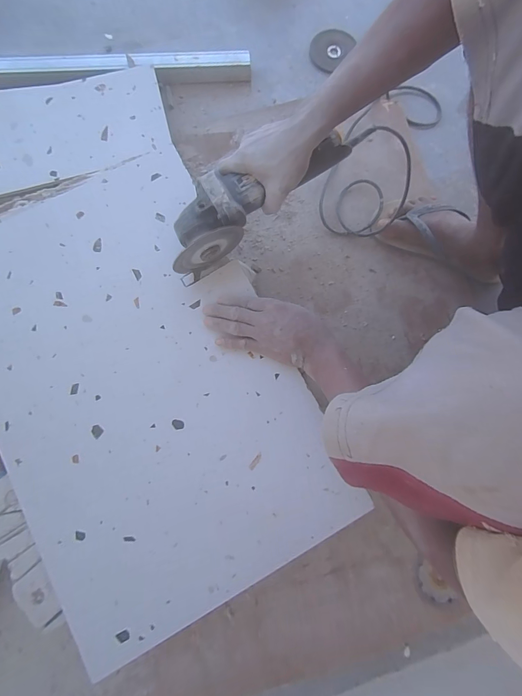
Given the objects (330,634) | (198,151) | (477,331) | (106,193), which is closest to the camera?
(477,331)

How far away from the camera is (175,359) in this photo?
45.7 centimetres

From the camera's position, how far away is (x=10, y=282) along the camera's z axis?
1.516ft

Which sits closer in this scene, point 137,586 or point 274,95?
point 137,586

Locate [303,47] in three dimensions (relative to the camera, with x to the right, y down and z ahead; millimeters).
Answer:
(88, -615, 586)

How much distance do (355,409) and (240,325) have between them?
0.820 feet

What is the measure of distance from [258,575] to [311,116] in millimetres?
552

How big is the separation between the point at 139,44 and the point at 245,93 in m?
0.245

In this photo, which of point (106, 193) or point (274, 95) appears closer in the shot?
point (106, 193)

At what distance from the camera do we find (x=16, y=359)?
1.505 ft

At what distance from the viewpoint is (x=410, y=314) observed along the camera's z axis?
56.9 cm

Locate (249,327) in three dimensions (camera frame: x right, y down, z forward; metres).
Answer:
(-0.014, -0.034, 0.431)

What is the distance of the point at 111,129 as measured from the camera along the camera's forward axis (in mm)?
522

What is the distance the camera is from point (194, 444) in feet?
1.488

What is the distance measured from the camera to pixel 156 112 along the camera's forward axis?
20.59 inches

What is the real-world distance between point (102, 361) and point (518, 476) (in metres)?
0.454

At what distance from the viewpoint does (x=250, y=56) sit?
55.6cm

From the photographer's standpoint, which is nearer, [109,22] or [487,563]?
[487,563]

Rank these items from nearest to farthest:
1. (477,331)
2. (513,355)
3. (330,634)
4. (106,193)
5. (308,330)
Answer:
(513,355) → (477,331) → (308,330) → (106,193) → (330,634)

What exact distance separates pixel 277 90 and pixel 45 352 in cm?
62.5

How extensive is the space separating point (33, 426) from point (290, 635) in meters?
0.470

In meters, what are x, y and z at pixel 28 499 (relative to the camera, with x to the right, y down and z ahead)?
(-0.298, 0.186, 0.457)

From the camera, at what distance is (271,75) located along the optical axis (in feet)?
1.920
